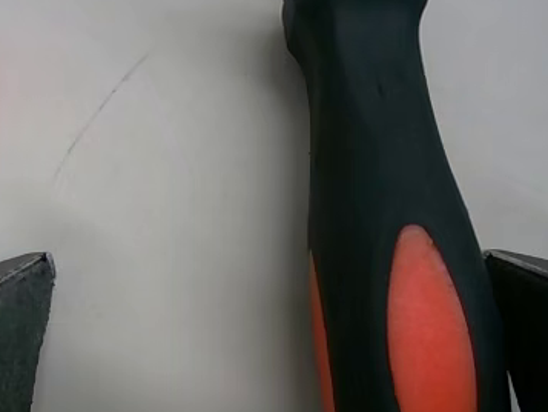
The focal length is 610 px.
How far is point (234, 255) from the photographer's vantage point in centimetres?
10.1

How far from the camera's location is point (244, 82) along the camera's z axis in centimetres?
11.1

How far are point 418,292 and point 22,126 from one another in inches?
2.94

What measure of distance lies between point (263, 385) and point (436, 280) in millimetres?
33

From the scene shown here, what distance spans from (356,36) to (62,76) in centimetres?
5.4

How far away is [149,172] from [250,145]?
0.018 meters

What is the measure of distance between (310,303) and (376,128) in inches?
1.08

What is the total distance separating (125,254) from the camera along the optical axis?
101mm

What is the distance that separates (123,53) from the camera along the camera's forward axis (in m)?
0.113

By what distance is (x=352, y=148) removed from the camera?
8.8 centimetres

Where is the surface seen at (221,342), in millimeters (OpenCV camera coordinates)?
(-8, 22, 96)

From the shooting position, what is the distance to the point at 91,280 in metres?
0.099

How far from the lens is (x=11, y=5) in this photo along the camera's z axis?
114 millimetres

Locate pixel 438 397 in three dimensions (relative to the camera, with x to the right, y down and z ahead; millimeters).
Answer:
(21, 24, 76)

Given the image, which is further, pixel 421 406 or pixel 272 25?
pixel 272 25

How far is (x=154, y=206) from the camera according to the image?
0.104 m

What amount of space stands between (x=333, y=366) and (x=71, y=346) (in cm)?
4.3

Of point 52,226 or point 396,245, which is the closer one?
point 396,245

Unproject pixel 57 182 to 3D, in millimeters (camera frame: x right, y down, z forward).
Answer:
(-38, -4, 105)

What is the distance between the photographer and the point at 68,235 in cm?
10.2
